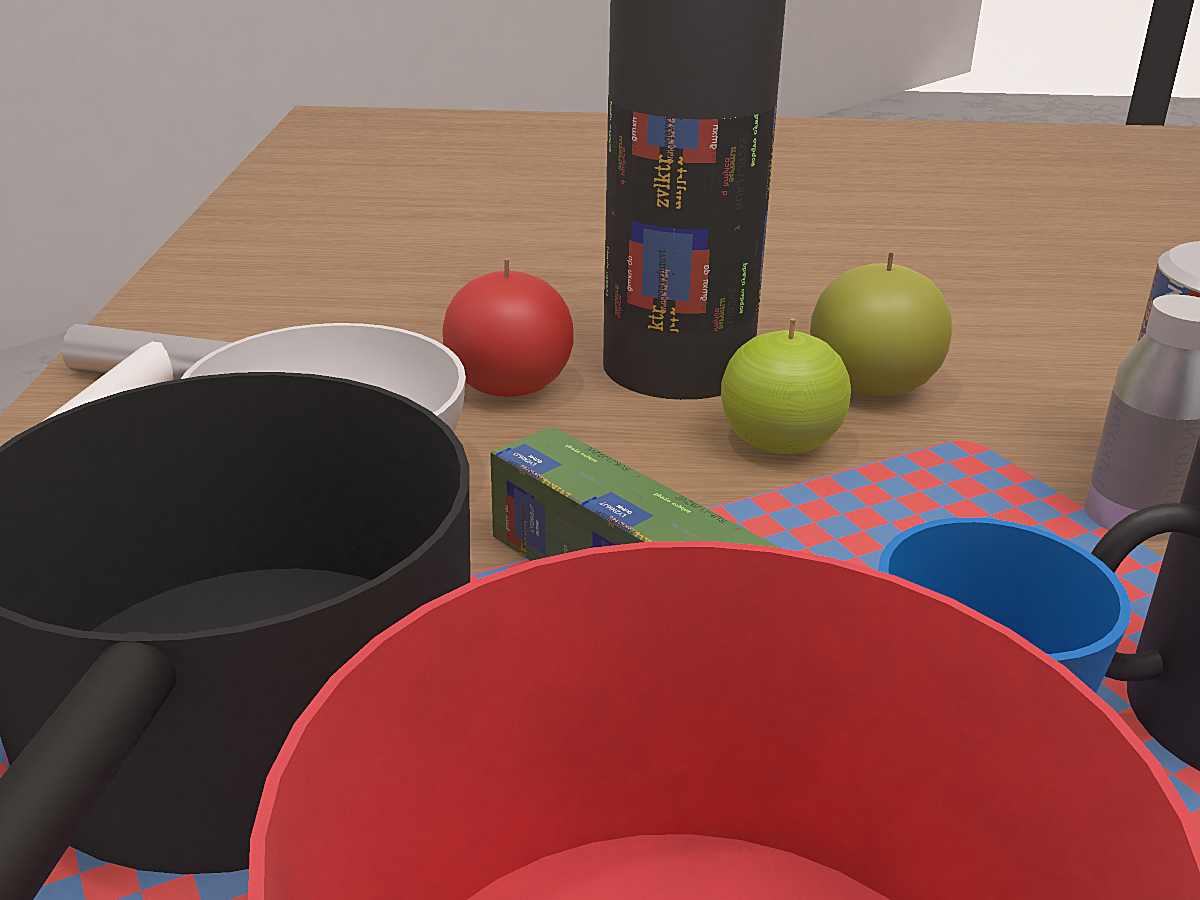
<question>Which is at a greater distance from the camera, the mug near x=1167, y=622 or the pot near x=194, y=554?
1) the mug 2) the pot</question>
<answer>2</answer>
<question>distance camera the bottle near x=1150, y=417
1) 10.6 inches 2) 30.1 inches 3) 15.0 inches 4) 21.2 inches</question>
<answer>4</answer>
<question>Please report the distance between the lens and the point at x=1126, y=154.
1) 9.4 inches 2) 95.7 inches 3) 20.4 inches 4) 44.2 inches</question>
<answer>4</answer>
<question>In this image, which is closer: the point at x=318, y=265 or the point at x=735, y=22?
1) the point at x=318, y=265 2) the point at x=735, y=22</question>
<answer>2</answer>
<question>What's the 3D distance the mug near x=1167, y=622 to the pot near x=194, y=554?
1) 28.3 inches 2) 7.8 inches 3) 14.9 inches 4) 53.9 inches</question>
<answer>3</answer>
<question>Find the distance between the point at x=510, y=848 and the camera.
1) 15.1 inches 2) 21.4 inches</question>
<answer>1</answer>
